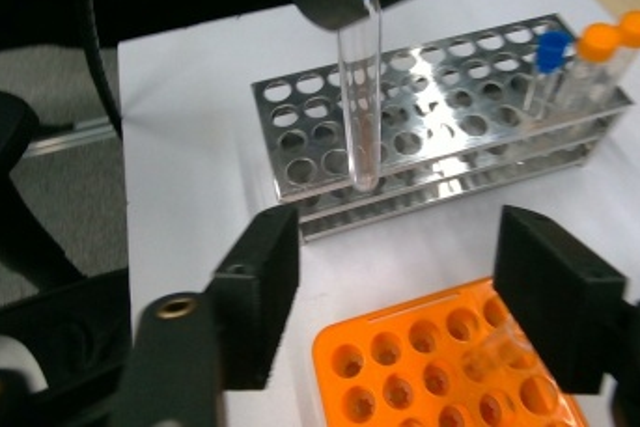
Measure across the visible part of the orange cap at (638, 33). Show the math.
Real span ~ 2.1 cm
Edges: (638, 12), (638, 47)
Span in the image = 47 - 12 = 35 px
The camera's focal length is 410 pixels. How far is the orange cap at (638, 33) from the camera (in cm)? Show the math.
Distance from the camera = focal length * real span / span in the image = 410 * 2.1 / 35 = 24.6 cm
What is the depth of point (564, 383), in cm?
7.7
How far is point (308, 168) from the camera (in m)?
0.26
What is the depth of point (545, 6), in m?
0.43
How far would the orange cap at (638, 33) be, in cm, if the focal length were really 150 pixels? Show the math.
Distance from the camera = focal length * real span / span in the image = 150 * 2.1 / 35 = 9.0 cm
